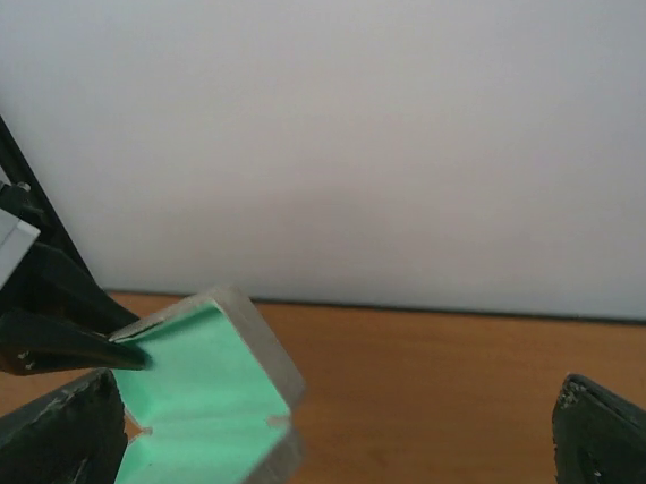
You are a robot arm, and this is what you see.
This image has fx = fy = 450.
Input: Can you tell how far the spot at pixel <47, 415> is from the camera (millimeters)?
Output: 73 mm.
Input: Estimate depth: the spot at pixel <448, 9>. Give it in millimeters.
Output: 391 mm.
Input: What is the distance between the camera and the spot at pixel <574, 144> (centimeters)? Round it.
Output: 41 cm.
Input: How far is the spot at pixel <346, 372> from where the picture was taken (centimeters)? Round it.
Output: 48 cm.
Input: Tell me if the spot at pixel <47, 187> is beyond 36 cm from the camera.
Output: Yes.
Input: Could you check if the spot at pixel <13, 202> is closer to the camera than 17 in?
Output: Yes.
